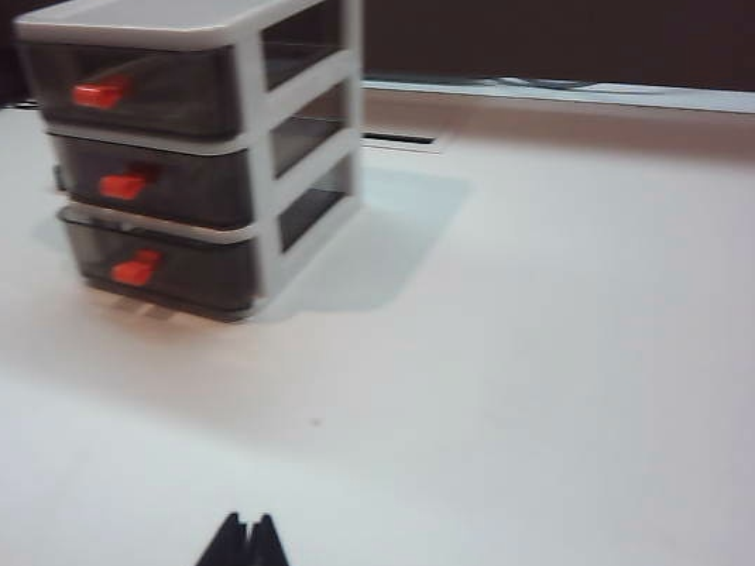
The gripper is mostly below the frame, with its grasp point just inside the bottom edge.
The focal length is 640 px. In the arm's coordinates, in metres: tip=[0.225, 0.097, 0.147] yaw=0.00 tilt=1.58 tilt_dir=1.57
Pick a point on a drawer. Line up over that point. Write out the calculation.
Drawer: pixel (136, 261)
Spot straight below the gripper: below the picture
Offset right in the picture ≈ -0.101 m
Offset up in the picture ≈ 0.260 m
Picture right, in the arm's axes = (cos(yaw), sin(yaw)) = (cos(0.00), sin(0.00)) = (1.000, 0.000)
Picture up, in the arm's axes = (-sin(yaw), cos(yaw)) = (0.000, 1.000)
Move = offset right × picture right + offset up × picture up = -0.101 × (1.000, 0.000) + 0.260 × (0.000, 1.000) = (-0.101, 0.260) m
Goal = tip + move = (0.225, 0.097) + (-0.101, 0.260) = (0.124, 0.357) m
Length of the move = √((-0.101)² + 0.260²) = 0.279 m
Lined up before the move (within 0.02 m)? 0.279 ≥ 0.02, so no
